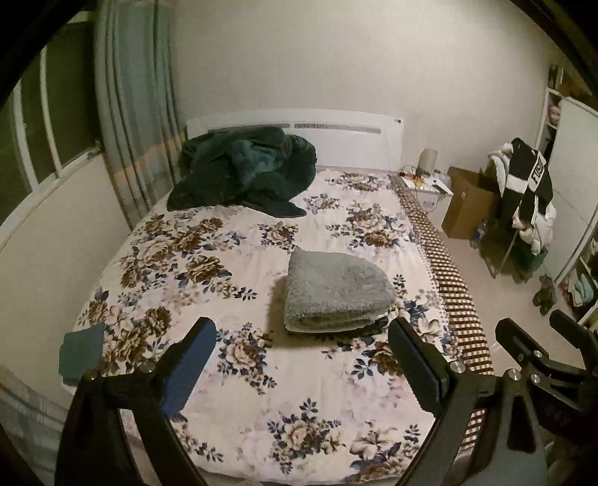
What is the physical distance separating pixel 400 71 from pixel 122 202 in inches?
87.03

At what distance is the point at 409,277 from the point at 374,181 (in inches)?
36.23

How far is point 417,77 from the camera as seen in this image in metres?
1.194

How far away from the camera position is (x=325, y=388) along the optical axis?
559 mm

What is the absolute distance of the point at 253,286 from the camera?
0.824m

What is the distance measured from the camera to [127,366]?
0.548 metres

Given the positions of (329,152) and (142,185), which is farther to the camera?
(329,152)

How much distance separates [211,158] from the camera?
50.99 inches

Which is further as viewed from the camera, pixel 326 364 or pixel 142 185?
pixel 142 185

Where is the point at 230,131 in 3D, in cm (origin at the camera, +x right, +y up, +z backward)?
(-51.1, 90.3, -146.5)

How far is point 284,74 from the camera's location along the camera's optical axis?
1296 millimetres

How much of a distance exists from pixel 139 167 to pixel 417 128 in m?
2.116

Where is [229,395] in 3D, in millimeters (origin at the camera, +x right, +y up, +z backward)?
(-198, -404, -535)

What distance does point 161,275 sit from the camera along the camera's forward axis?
842 millimetres

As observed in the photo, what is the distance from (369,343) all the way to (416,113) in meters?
1.752

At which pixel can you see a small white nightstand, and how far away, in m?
[429,191], 1.528 m

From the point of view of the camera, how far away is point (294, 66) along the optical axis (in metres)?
1.254

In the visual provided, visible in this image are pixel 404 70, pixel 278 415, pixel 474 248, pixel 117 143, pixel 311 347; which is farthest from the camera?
pixel 474 248
